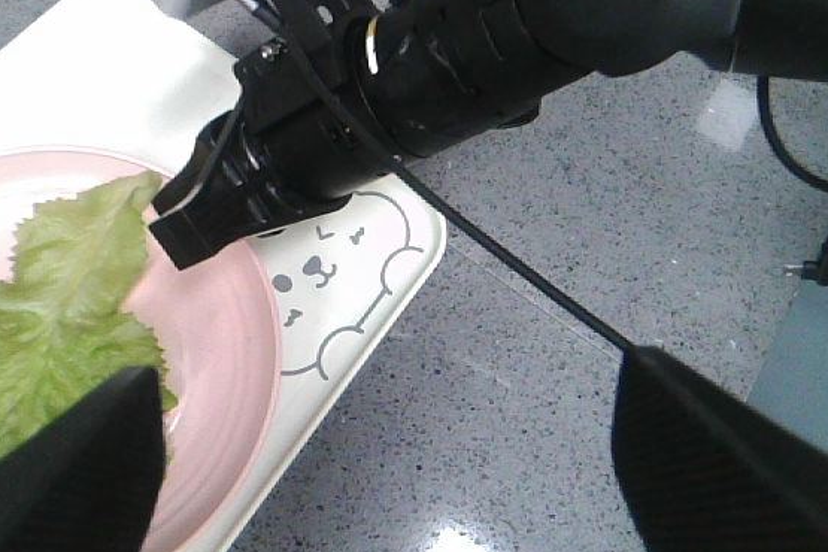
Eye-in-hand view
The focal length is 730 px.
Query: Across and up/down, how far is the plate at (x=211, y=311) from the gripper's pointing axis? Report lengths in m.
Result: Move 0.084 meters left and 0.111 meters down.
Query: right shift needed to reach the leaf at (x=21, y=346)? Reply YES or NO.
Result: NO
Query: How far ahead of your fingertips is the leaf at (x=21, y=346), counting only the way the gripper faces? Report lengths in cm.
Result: The leaf at (x=21, y=346): 20.3 centimeters.
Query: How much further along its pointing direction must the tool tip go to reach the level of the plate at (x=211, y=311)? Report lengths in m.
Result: Approx. 0.234 meters.
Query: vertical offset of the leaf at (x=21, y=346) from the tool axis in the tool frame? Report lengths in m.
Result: Go 0.111 meters down.
